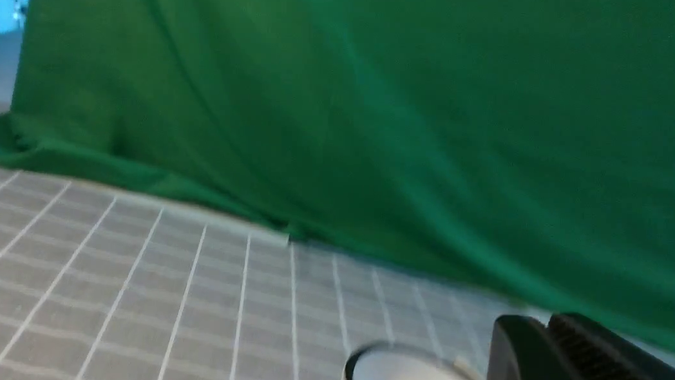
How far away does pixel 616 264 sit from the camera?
0.738m

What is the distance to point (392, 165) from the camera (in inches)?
26.11

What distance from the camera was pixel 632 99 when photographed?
0.687 meters

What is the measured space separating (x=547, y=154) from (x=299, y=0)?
0.333 meters

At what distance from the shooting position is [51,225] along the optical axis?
49.8 cm

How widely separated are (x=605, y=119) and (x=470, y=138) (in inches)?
6.25

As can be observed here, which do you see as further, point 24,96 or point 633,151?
point 633,151

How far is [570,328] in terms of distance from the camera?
0.353 feet

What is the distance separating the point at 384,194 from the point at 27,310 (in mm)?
396

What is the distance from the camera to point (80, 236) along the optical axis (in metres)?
0.500

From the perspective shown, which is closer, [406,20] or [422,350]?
[422,350]

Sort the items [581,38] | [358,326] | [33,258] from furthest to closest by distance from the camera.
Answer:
[581,38]
[358,326]
[33,258]

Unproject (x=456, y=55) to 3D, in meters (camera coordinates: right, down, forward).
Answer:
(0.129, -0.147, 0.648)

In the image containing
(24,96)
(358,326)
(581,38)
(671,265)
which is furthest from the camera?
(671,265)

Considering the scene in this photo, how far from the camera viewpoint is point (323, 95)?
0.637 m

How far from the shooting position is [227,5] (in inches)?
23.81

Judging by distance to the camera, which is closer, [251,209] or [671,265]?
[251,209]

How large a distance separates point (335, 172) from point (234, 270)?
0.179 meters

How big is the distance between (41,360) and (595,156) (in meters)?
0.614

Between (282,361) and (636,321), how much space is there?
52.9 centimetres

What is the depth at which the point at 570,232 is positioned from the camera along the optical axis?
2.361 feet

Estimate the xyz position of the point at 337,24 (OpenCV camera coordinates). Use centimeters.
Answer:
(-0.1, -17.4, 62.2)

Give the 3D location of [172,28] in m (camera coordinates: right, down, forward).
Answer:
(-0.171, -0.167, 0.603)
